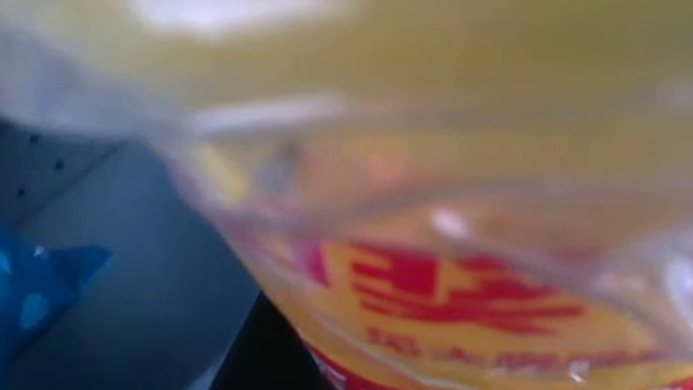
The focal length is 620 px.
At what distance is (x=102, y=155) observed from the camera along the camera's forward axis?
0.39m

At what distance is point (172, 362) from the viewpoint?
30.7 cm

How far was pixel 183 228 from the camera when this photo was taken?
0.35 meters

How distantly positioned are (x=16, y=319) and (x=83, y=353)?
36 millimetres

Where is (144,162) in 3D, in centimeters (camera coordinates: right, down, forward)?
(-12.0, -1.9, 38.6)

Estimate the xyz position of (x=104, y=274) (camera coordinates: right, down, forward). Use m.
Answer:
(-0.126, 0.041, 0.341)

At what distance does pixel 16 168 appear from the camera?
354 mm

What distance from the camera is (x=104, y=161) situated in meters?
0.39

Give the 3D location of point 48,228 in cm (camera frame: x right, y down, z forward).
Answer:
(-16.5, 1.9, 36.4)

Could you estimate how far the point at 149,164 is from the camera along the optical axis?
38.6 cm

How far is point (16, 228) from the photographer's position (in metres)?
0.36

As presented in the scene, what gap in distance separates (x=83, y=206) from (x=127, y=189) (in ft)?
0.08

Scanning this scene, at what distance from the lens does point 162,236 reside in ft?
1.15

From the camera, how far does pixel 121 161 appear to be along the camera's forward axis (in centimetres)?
38.8
